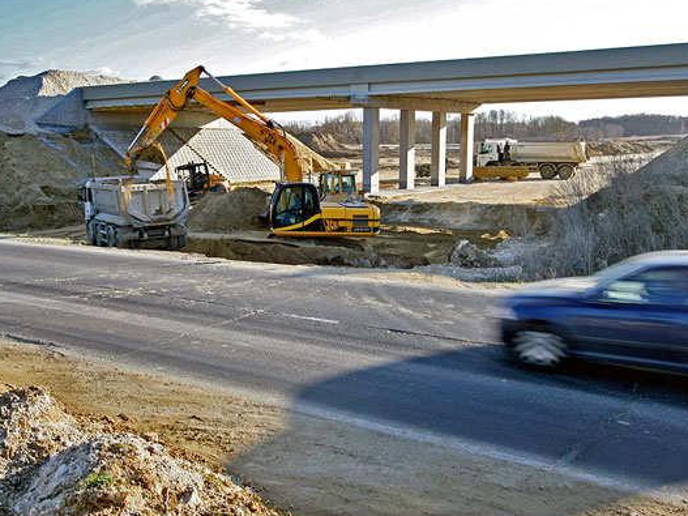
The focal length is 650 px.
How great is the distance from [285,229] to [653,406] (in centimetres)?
1444

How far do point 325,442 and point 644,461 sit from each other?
3040mm

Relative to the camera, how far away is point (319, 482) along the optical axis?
5.70 metres

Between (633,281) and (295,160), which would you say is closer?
(633,281)

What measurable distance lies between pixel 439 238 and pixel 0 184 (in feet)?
81.2

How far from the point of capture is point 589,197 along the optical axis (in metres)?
21.7

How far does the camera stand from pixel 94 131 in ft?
151

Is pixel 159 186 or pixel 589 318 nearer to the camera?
pixel 589 318

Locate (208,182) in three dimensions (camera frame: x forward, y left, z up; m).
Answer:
(33.95, 7.15, 3.99)

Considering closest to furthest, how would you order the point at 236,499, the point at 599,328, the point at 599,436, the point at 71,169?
the point at 236,499 < the point at 599,436 < the point at 599,328 < the point at 71,169

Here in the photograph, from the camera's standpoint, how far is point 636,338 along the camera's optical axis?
757 centimetres

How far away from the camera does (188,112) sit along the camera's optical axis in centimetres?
4897

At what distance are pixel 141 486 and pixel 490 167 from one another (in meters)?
45.9

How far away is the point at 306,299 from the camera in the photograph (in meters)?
12.4

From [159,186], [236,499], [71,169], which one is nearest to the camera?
[236,499]

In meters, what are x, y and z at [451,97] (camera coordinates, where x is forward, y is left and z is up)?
(40.32, -6.66, 10.00)

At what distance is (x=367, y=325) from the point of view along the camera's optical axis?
10625 mm

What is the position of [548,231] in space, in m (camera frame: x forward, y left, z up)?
(24.03, -7.59, 0.97)

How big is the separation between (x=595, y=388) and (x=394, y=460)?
3145 mm

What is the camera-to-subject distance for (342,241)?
2126 centimetres

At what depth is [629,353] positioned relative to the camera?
7.66 m

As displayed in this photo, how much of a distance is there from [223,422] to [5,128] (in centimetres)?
4304
